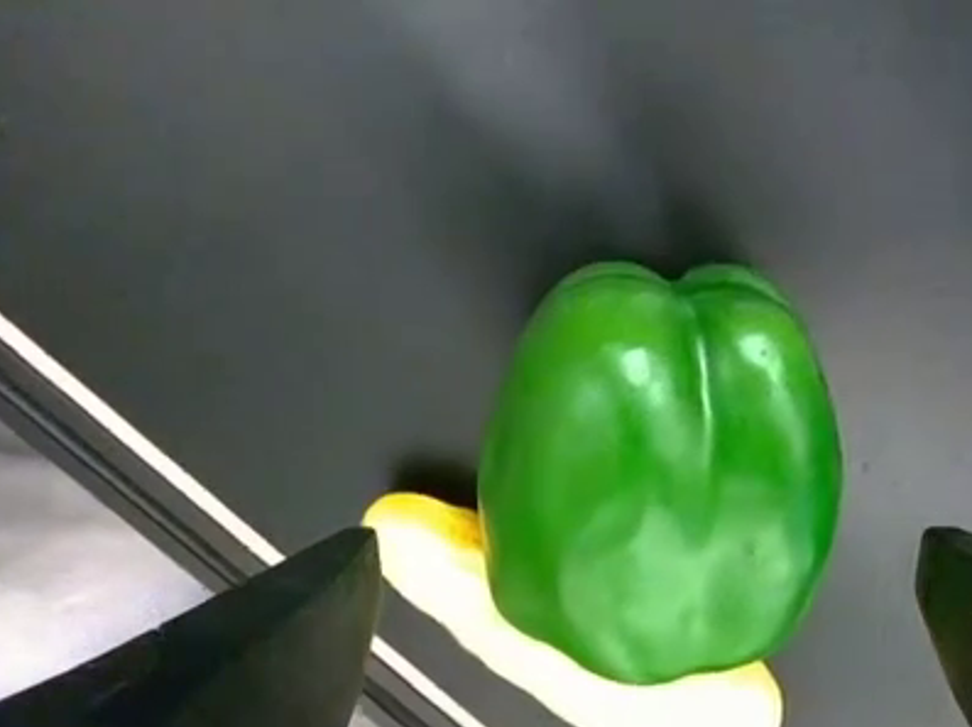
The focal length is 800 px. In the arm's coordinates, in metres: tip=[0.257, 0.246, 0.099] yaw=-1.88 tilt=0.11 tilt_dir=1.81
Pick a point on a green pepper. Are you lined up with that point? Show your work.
Green pepper: pixel (662, 471)
Spot straight below the gripper: (674, 466)
Offset right in the picture ≈ -0.002 m
Offset up in the picture ≈ -0.002 m
Picture right, in the arm's axes = (cos(yaw), sin(yaw)) = (cos(-1.88), sin(-1.88)) = (-0.304, -0.953)
Picture up, in the arm's axes = (-sin(yaw), cos(yaw)) = (0.953, -0.304)
Move = offset right × picture right + offset up × picture up = -0.002 × (-0.304, -0.953) + (-0.002) × (0.953, -0.304) = (-0.001, 0.003) m
Target = tip + move = (0.257, 0.246) + (-0.001, 0.003) = (0.256, 0.249) m
Length of the move = √((-0.001)² + 0.003²) = 0.003 m
Lined up (within 0.02 m)? 0.003 < 0.02, so yes
